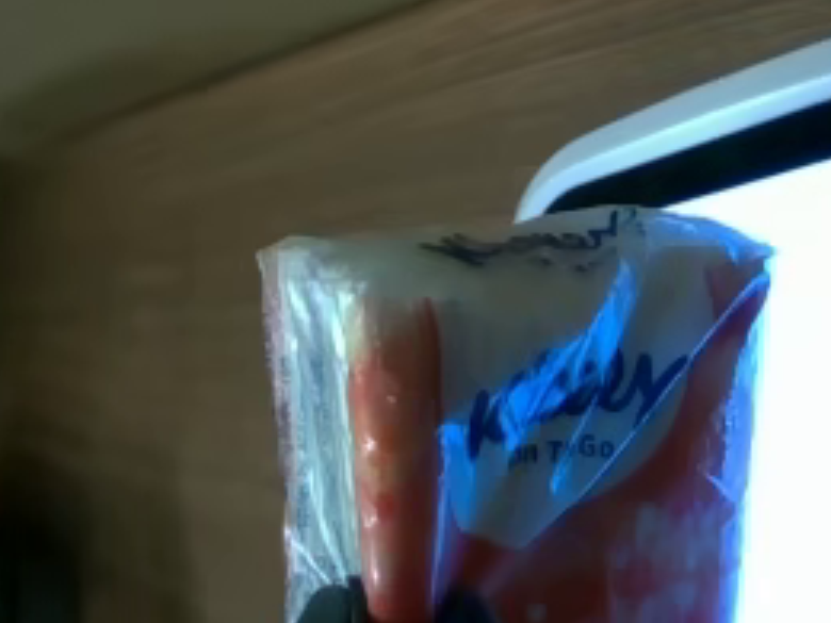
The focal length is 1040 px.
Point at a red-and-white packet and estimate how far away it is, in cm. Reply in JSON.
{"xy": [509, 369], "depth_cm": 8.8}
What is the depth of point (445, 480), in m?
0.087
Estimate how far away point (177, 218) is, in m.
0.506
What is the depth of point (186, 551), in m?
0.437
